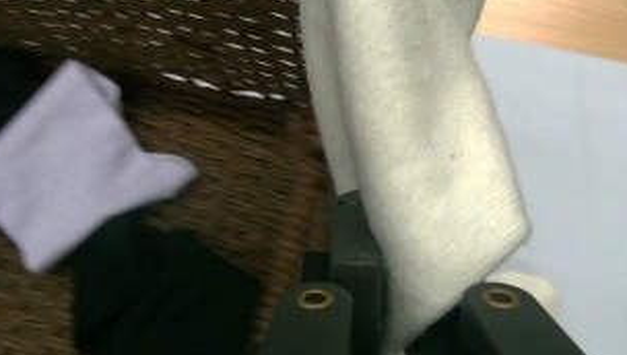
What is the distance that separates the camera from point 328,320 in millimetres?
65

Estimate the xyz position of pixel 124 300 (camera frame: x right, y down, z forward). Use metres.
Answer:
(-0.092, 0.061, 0.224)

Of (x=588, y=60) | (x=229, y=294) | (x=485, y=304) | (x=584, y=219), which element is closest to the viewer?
(x=485, y=304)

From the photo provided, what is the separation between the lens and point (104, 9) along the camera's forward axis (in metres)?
0.254

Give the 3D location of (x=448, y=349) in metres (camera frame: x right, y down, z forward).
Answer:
(0.024, 0.031, 0.076)

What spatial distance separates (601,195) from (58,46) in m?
0.349

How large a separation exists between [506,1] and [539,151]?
13.1 cm

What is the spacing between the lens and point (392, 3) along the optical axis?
0.074 metres

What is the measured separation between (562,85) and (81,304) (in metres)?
0.306

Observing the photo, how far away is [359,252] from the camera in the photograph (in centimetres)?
8.1

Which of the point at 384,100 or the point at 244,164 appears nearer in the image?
the point at 384,100

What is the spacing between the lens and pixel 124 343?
0.725ft

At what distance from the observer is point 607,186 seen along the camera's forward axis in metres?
0.250

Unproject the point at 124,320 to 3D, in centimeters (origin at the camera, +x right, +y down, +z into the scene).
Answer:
(-9.3, 7.1, 22.3)

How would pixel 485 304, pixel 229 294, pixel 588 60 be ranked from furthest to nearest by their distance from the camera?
pixel 588 60 > pixel 229 294 > pixel 485 304

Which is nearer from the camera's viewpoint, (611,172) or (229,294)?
(229,294)

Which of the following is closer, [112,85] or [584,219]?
[584,219]

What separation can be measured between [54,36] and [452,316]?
309 millimetres

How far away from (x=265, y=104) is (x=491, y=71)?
0.148 meters

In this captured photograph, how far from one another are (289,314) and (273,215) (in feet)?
0.636

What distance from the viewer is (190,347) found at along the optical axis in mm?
212

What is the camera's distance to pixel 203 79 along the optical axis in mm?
292

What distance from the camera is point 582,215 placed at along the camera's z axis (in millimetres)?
244
